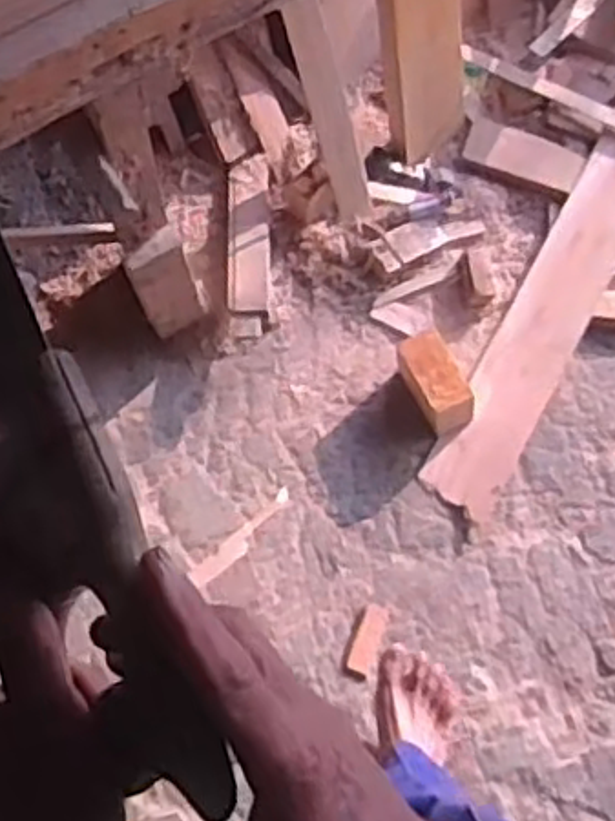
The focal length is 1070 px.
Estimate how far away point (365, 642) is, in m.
1.385
